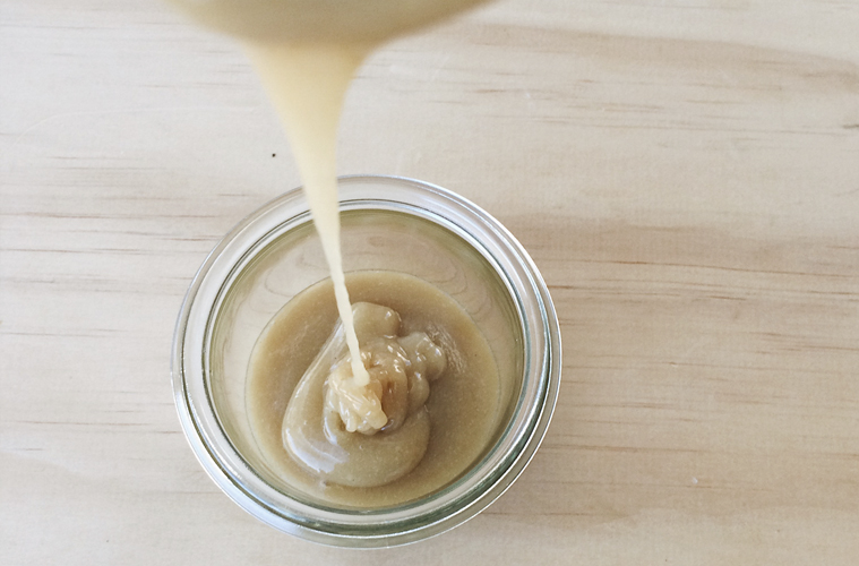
Does the jar rim fit in 50 mm of space side to side? Yes or no?

No.

Looking at the picture, what's the actual width of the beige sauce at pixel (444, 405)? Tell me briefly.

About 61 mm across.

Would you mind estimating how wide the clear glass jar at pixel (366, 245) is? Tell me briefly.

Roughly 93 mm.

How wide is the jar interior where the fingers would close on it? Tell me briefly.

My estimate is 73 mm.

Say the depth of the jar interior. Tell me briefly.

Maybe 283 mm.

